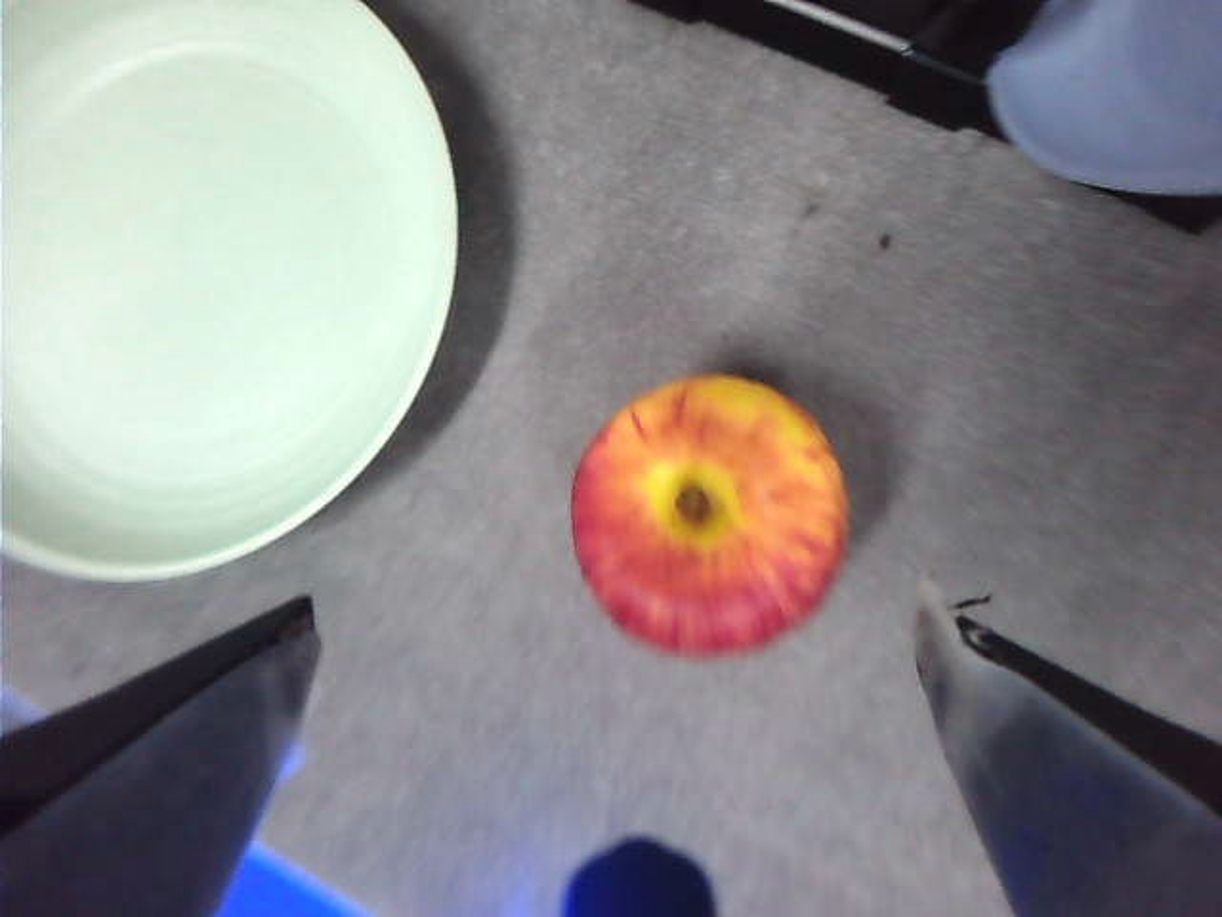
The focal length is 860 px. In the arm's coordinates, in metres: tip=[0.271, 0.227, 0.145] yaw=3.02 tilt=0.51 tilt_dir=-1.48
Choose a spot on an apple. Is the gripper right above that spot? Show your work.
Apple: pixel (711, 509)
Spot straight below the gripper: (658, 602)
Error right in the image ≈ 0.012 m
Error up in the image ≈ 0.022 m
Image right, in the arm's axes = (cos(yaw), sin(yaw)) = (cos(3.02), sin(3.02)) = (-0.993, 0.121)
Image up, in the arm's axes = (-sin(yaw), cos(yaw)) = (-0.121, -0.993)
Move = error right · image right + error up · image up = 0.012 · (-0.993, 0.121) + 0.022 · (-0.121, -0.993) = (-0.015, -0.020) m
New position = tip + move = (0.271, 0.227) + (-0.015, -0.020) = (0.256, 0.207) m
Distance to move = √((-0.015)² + (-0.020)²) = 0.025 m
Lined up (within 0.02 m)? 0.025 ≥ 0.02, so no
